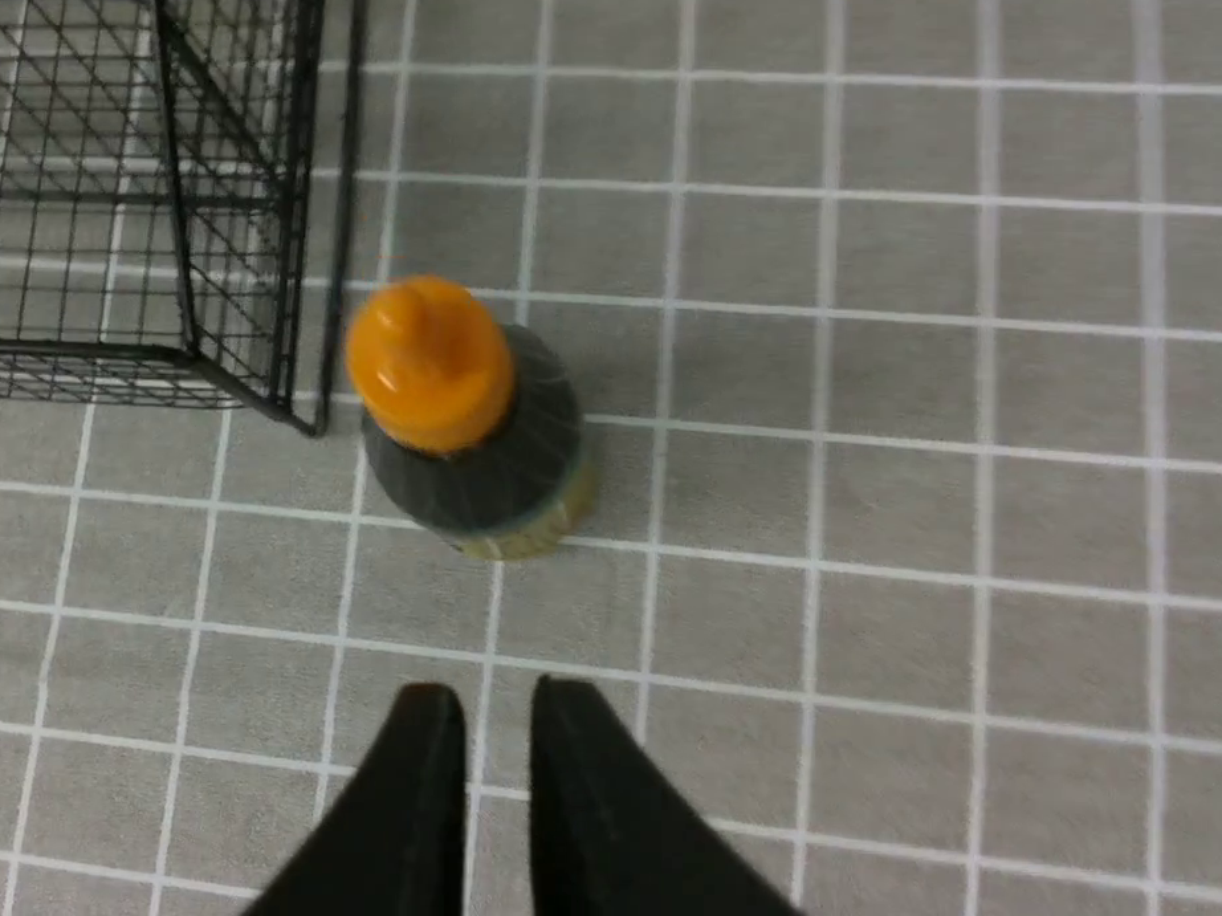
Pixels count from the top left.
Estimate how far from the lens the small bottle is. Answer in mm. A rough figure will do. 233 millimetres
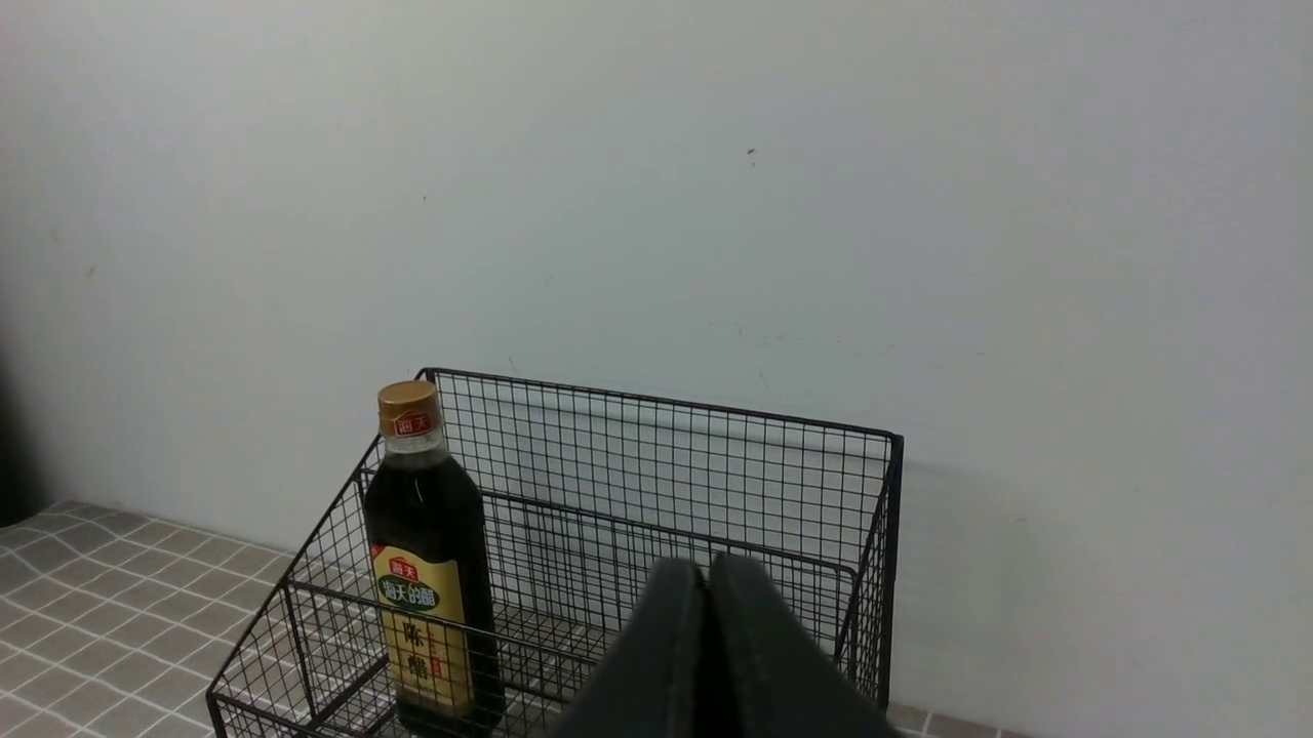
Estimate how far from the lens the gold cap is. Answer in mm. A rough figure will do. 552 millimetres
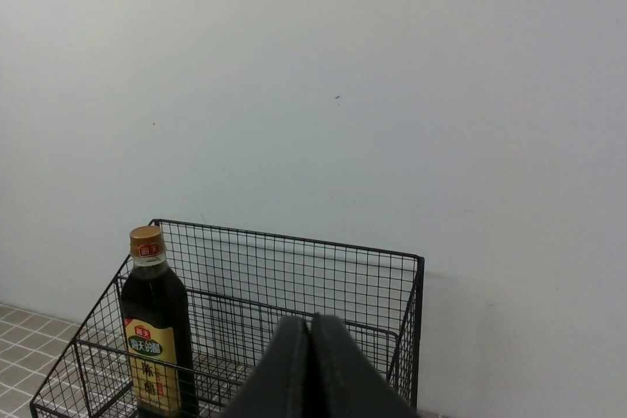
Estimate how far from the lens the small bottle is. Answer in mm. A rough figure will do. 561 millimetres
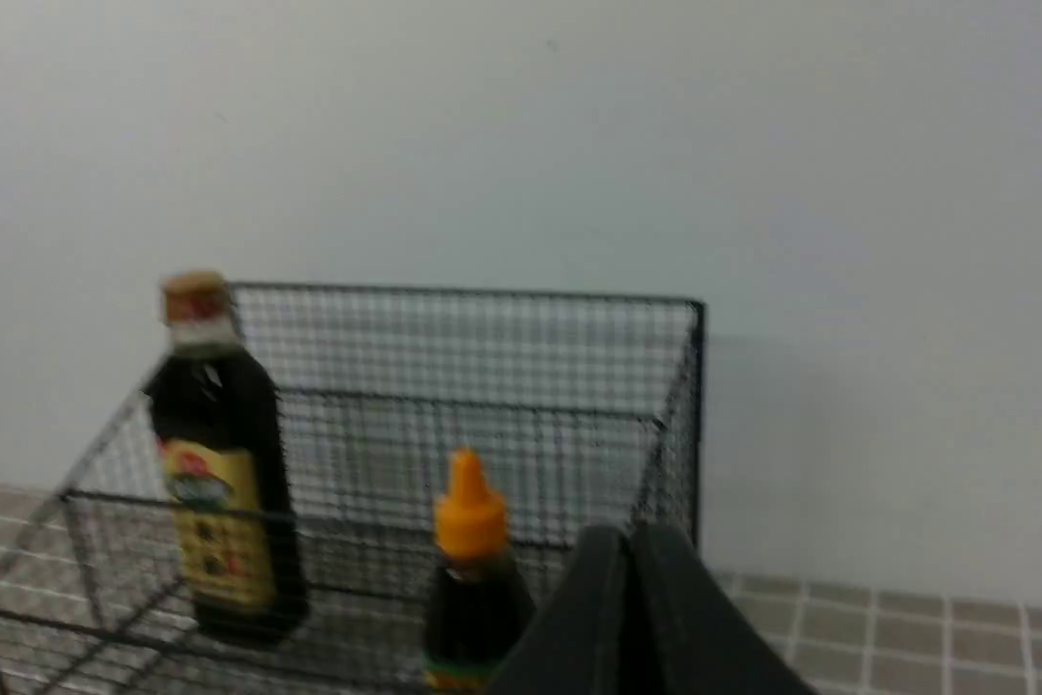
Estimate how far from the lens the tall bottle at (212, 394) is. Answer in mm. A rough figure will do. 503 millimetres
